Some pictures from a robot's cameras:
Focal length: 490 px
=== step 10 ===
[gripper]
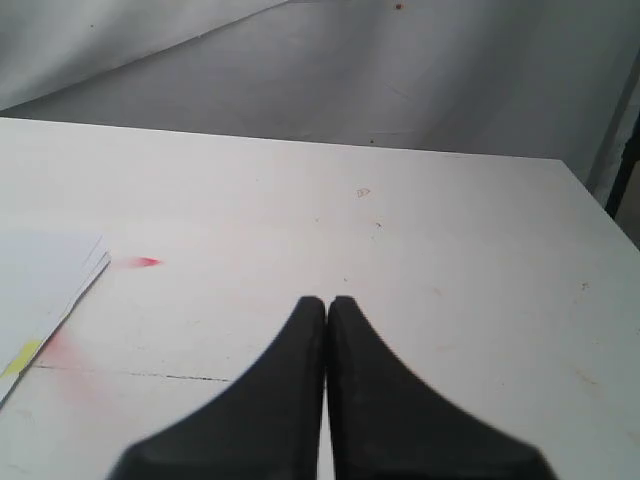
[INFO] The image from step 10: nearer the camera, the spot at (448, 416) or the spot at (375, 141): spot at (448, 416)
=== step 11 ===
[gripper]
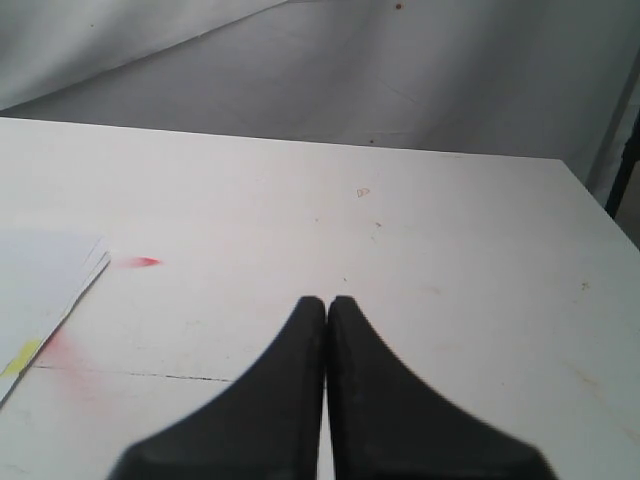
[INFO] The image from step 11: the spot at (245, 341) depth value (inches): 14.2
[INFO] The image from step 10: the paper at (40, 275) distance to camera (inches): 15.9
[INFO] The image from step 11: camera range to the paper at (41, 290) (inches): 15.3
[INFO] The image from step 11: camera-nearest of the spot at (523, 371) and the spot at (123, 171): spot at (523, 371)
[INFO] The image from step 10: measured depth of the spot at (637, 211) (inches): 36.0
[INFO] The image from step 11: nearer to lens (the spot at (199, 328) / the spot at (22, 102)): spot at (199, 328)
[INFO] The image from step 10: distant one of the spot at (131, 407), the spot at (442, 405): spot at (131, 407)
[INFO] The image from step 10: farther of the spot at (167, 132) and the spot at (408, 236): spot at (167, 132)
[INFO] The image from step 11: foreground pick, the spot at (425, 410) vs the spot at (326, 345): spot at (425, 410)
